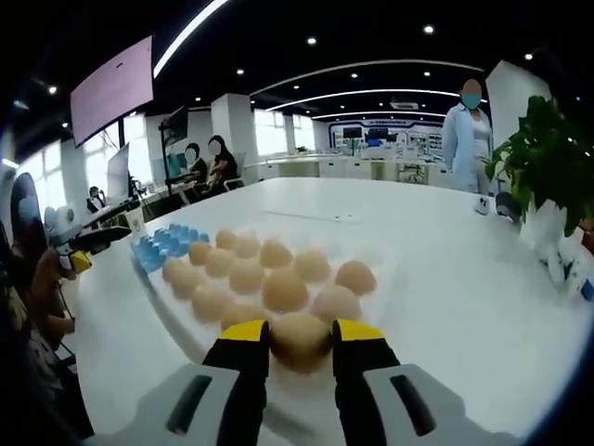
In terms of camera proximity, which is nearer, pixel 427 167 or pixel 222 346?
pixel 222 346

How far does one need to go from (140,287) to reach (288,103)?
6187 mm

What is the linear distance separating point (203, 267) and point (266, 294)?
0.402 ft

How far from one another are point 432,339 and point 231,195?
927mm

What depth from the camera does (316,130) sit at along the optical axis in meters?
6.215

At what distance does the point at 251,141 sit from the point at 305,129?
2472mm

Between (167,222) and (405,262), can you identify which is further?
(167,222)

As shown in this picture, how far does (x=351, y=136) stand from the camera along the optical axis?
206.12 inches

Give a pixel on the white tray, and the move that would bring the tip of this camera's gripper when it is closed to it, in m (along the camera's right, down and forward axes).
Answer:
(390, 279), offset (0.088, -0.002, 0.066)

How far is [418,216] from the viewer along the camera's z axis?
43.5 centimetres

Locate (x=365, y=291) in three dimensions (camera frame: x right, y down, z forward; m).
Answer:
(0.064, 0.059, 0.177)

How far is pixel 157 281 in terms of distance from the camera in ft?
0.700

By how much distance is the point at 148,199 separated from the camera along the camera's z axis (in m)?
1.699

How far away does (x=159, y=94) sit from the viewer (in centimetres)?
250.8

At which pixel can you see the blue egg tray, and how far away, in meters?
(162, 243), 0.322 meters

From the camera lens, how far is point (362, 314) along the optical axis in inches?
6.01

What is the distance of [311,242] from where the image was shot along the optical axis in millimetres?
292

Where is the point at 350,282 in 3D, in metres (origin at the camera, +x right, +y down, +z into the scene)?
(0.049, 0.051, 0.183)

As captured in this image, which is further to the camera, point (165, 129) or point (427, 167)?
point (427, 167)
